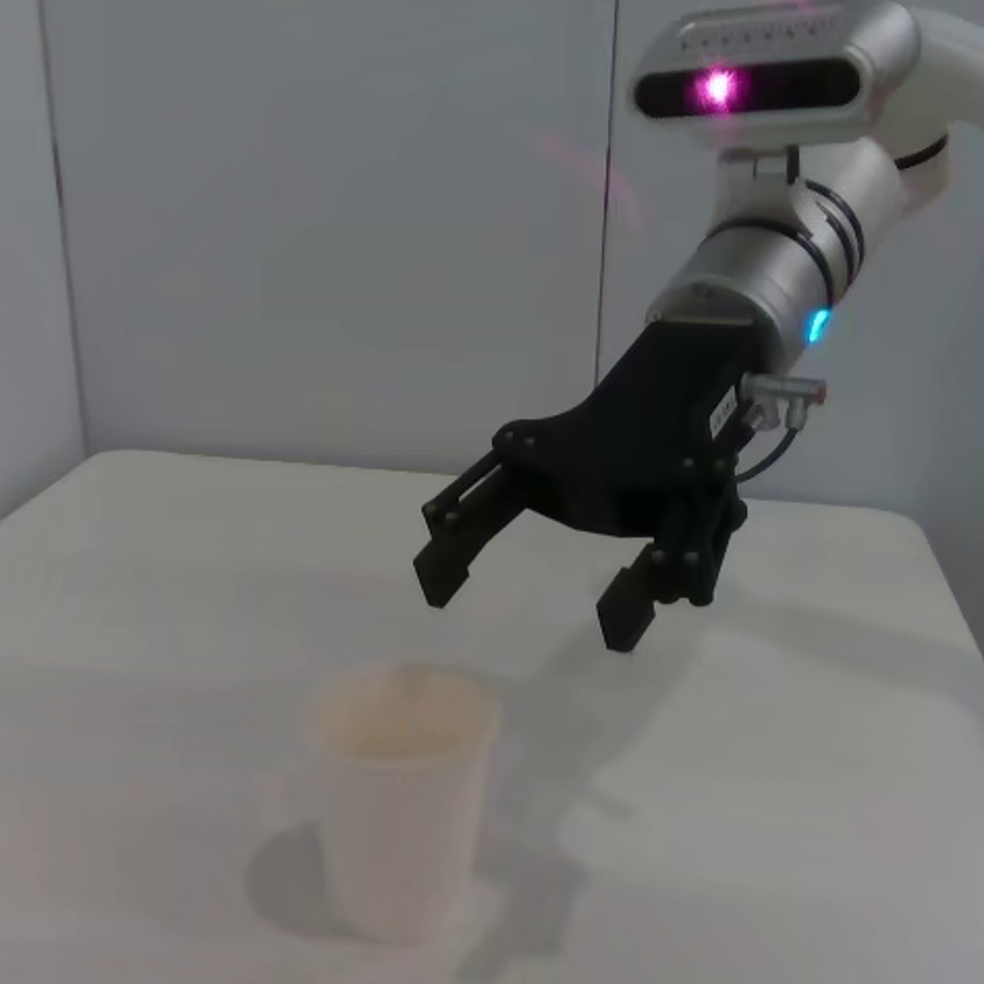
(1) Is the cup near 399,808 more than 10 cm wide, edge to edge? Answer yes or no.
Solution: no
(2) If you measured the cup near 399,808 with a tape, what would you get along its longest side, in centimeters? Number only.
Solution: 10
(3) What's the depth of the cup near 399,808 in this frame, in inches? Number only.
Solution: 17
